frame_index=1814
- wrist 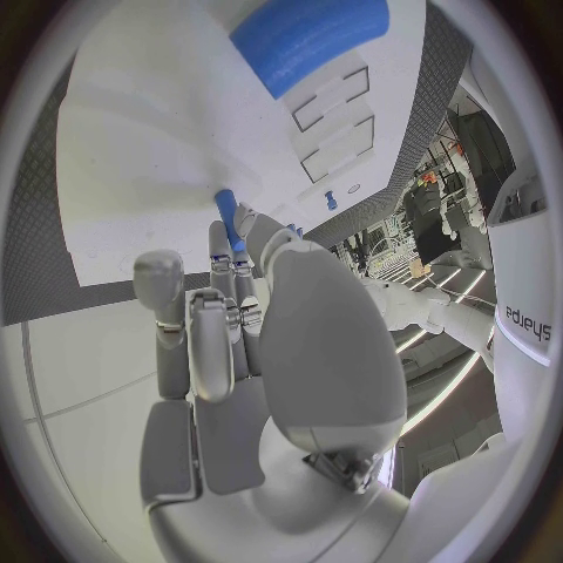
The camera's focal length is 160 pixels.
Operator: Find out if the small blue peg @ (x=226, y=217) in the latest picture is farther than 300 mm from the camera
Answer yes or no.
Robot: No
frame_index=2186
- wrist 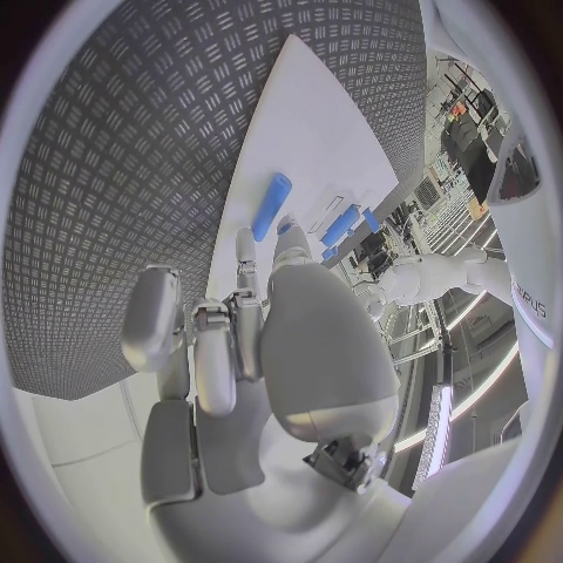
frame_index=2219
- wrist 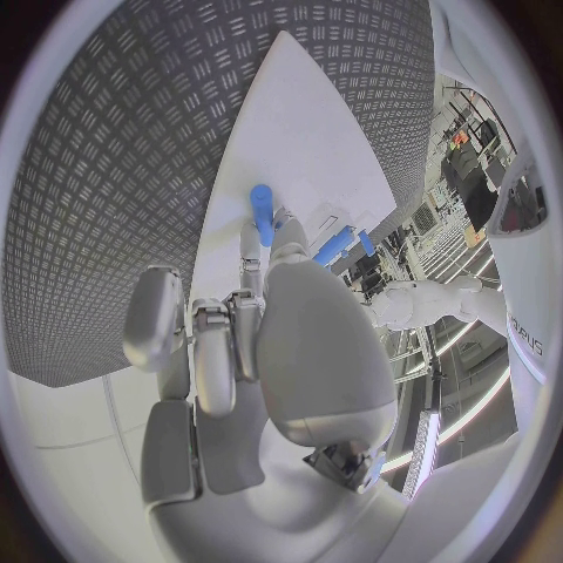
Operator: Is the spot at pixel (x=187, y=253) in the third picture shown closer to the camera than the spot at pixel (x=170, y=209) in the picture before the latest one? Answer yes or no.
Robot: No
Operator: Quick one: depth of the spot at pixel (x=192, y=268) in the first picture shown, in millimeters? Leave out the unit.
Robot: 264
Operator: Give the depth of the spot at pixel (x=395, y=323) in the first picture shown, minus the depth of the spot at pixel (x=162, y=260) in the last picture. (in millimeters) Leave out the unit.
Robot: 231
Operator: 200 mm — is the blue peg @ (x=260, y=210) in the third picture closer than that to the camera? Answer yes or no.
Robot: Yes
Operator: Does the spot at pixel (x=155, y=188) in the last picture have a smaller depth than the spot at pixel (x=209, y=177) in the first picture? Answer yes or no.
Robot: Yes
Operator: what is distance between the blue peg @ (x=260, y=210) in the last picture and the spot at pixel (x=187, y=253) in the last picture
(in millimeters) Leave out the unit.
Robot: 71
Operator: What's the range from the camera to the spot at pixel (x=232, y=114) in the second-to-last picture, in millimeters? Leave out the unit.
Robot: 62
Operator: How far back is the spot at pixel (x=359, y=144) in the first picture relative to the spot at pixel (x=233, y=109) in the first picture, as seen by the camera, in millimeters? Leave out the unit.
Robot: 36
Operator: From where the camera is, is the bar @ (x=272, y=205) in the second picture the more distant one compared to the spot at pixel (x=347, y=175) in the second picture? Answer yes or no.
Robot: No
